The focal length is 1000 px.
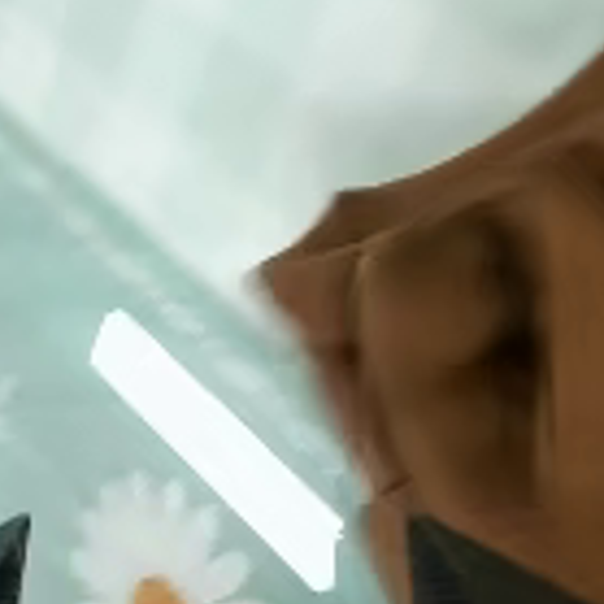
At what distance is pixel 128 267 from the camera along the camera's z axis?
15.28 inches

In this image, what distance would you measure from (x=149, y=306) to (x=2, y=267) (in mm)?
106

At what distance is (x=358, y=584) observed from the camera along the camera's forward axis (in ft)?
1.05

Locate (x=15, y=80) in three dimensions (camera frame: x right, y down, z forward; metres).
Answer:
(-0.125, -0.097, 0.430)

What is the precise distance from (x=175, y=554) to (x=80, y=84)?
19.1 centimetres

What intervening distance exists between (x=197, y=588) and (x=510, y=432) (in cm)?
15.6

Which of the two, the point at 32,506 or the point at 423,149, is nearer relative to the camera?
the point at 423,149

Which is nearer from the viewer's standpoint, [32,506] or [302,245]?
[302,245]

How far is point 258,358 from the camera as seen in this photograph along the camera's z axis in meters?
0.34

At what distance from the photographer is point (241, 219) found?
0.34 meters

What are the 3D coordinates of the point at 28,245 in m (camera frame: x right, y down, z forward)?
(-0.121, -0.025, 0.435)

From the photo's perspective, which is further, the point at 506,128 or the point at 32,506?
the point at 32,506

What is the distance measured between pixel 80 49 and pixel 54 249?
3.29 inches

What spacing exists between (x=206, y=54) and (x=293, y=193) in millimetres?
63

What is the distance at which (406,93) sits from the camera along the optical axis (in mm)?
296

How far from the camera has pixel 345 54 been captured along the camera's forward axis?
12.18 inches

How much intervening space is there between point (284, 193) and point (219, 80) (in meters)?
0.05

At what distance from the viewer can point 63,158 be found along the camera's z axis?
16.22 inches

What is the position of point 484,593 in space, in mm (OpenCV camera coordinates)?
(29, 46, 159)

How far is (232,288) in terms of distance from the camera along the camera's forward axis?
0.35 meters

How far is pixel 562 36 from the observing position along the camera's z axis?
10.34 inches
